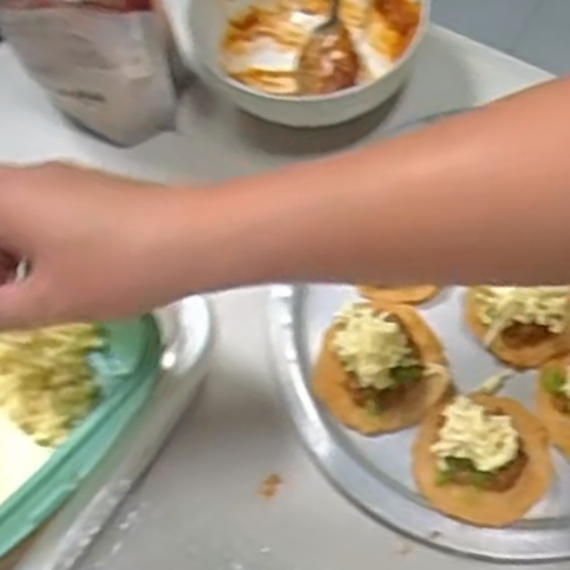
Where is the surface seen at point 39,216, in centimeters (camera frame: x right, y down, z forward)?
(-9.3, -2.6, 37.8)

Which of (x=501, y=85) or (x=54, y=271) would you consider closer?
(x=54, y=271)

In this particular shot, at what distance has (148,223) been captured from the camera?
14.60 inches

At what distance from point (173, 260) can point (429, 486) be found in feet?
0.822

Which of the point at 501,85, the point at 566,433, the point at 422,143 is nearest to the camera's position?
the point at 422,143

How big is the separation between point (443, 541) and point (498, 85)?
0.356 meters

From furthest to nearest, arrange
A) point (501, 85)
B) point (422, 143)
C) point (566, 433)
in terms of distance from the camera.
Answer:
point (501, 85) → point (566, 433) → point (422, 143)

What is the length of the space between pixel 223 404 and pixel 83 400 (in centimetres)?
11.0

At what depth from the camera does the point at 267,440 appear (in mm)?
581

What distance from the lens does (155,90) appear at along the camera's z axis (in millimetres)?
668

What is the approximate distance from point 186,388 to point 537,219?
275 millimetres

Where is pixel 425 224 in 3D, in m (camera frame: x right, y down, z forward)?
(0.054, -0.023, 0.360)

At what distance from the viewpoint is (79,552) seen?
564mm

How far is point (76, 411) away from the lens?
1.655 ft

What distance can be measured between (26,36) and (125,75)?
2.60 inches

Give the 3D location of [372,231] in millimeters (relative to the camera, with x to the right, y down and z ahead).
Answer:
(34, -20, 363)

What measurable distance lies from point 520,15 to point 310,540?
5.659 ft

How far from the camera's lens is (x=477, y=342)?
1.912 ft

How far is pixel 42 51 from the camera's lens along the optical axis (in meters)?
0.657

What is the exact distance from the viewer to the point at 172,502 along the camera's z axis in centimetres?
57.5

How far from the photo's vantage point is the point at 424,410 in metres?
0.565

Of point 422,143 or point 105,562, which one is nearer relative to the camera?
point 422,143
